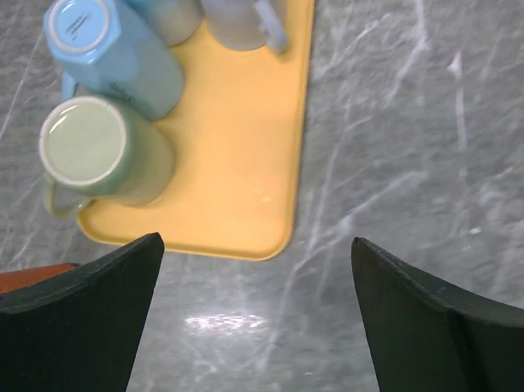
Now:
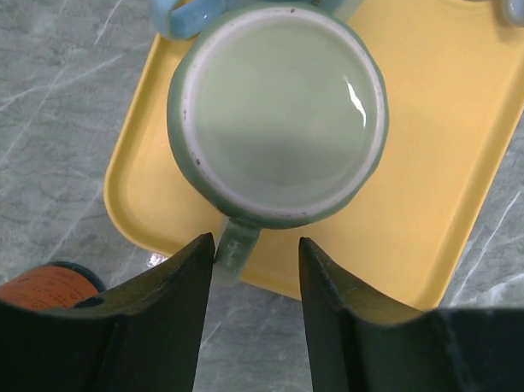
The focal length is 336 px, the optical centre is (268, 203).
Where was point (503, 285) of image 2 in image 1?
[350, 216]
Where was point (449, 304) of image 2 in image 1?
[310, 240]
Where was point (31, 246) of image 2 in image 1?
[52, 258]
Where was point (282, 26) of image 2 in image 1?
[85, 112]
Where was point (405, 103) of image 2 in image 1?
[232, 119]
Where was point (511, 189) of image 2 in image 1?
[329, 148]
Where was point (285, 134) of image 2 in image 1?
[97, 153]
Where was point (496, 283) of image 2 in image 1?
[343, 216]
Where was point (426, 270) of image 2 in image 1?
[279, 218]
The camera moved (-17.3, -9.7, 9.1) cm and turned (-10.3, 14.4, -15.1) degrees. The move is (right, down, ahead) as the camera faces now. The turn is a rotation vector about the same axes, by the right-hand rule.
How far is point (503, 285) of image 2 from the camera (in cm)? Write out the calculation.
Match in image 1: (350, 216)
Lens distortion: small
With the camera's turn undone = (350, 216) rotated by (10.3, -14.4, 15.1) degrees = (267, 166)
Disparity in x = 267 − 503 = -236 px
Pixels from centre = 267 − 268 = -1 px
Depth = (focal length × move right − pixels from centre × move ahead) ÷ disparity = (336 × (-17.3) − (-1) × 9.1) ÷ (-236) = (-5812.8 − (-9.1)) ÷ (-236) = -5803.7 ÷ (-236) = 24.6 cm
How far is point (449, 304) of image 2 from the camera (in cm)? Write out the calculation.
Match in image 1: (310, 240)
Lens distortion: small
With the camera's turn undone = (310, 240) rotated by (10.3, -14.4, 15.1) degrees = (223, 178)
Disparity in x = 223 − 449 = -226 px
Pixels from centre = 223 − 268 = -45 px
Depth = (focal length × move right − pixels from centre × move ahead) ÷ disparity = (336 × (-17.3) − (-45) × 9.1) ÷ (-226) = (-5812.8 − (-409.5)) ÷ (-226) = -5403.3 ÷ (-226) = 23.9 cm
